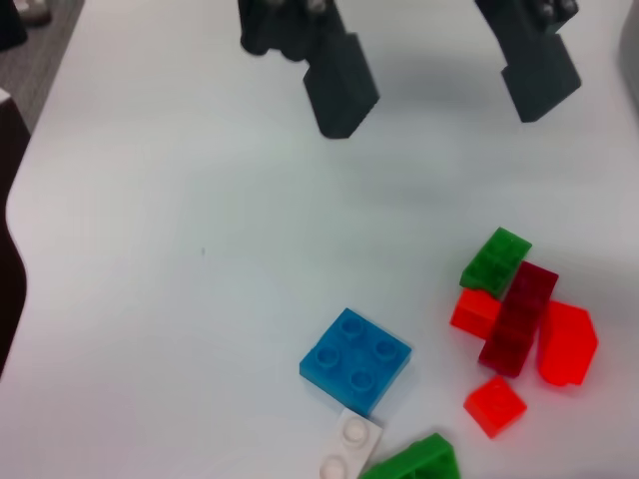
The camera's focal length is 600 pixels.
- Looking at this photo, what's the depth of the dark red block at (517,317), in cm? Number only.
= 23.9
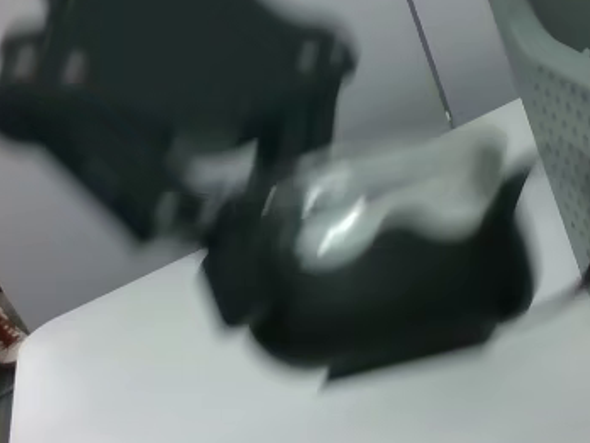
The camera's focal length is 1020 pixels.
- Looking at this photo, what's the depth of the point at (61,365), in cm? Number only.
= 67.0
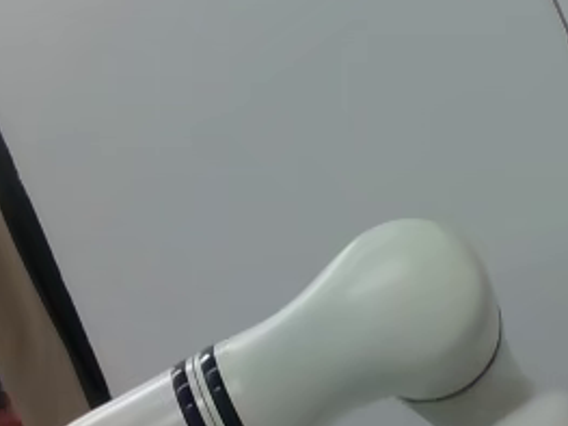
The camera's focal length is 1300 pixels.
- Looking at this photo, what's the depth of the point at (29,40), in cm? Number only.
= 101.0
